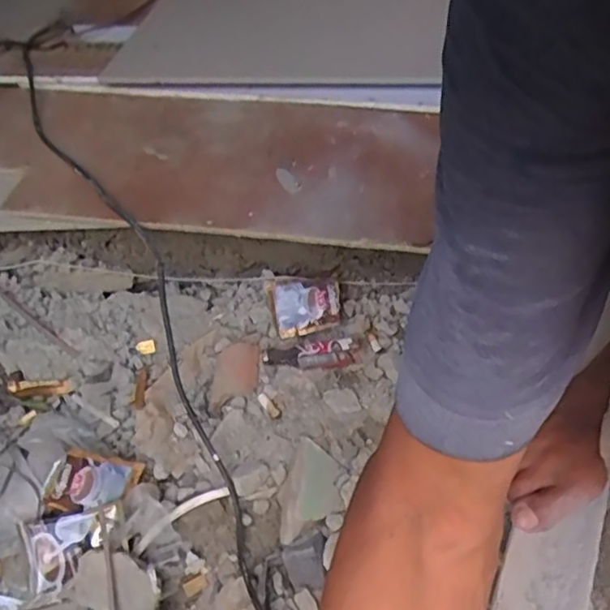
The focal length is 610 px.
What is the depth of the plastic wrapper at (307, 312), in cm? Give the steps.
Opposite edges: (269, 306), (340, 306)
True span ≈ 8.5 cm
Span in the image = 340 − 269 = 71 px
Depth = focal length × true span / span in the image = 610 × 8.5 / 71 = 73.0 cm
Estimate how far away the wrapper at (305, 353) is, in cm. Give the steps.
Opposite edges: (262, 357), (359, 347)
True span ≈ 11.1 cm
Span in the image = √((359 − 262)² + (357 − 347)²) = 98 px
Depth = focal length × true span / span in the image = 610 × 11.1 / 98 = 69.1 cm
